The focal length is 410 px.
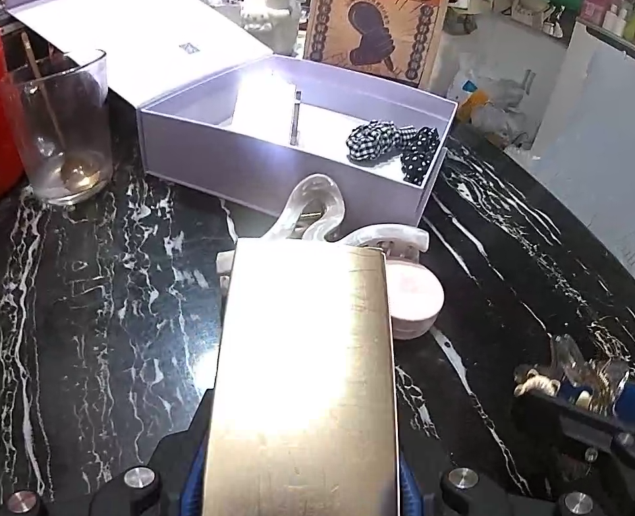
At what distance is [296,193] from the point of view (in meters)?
0.240

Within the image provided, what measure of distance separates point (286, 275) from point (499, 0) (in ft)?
8.569

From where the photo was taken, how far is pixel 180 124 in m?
0.275

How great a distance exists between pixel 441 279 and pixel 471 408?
97mm

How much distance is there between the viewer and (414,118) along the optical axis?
0.420 m

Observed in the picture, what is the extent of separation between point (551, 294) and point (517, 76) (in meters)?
2.285

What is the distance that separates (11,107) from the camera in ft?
0.672

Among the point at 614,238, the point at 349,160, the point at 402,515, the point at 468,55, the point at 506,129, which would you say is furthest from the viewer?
the point at 468,55

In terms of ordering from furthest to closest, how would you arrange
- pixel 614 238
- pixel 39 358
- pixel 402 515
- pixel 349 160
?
pixel 614 238 > pixel 349 160 > pixel 39 358 > pixel 402 515

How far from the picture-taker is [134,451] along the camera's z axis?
0.501 feet

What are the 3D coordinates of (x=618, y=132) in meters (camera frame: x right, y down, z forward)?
(0.676, -0.298, 0.694)

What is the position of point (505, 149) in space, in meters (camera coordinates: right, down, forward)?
(0.866, -0.514, 1.679)

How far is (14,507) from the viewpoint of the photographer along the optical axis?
0.053m

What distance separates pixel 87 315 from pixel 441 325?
0.691ft

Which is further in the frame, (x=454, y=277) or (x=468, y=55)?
(x=468, y=55)

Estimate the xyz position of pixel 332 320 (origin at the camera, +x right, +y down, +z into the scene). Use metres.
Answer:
(0.004, 0.016, 0.102)

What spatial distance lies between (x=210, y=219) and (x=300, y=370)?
209 millimetres

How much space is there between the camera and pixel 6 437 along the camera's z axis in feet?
0.459

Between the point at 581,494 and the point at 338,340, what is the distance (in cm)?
7.0

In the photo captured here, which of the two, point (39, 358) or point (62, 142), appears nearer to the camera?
point (39, 358)

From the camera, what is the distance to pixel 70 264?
23.1cm

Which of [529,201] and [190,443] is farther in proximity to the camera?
[529,201]

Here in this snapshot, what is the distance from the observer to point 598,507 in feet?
0.186
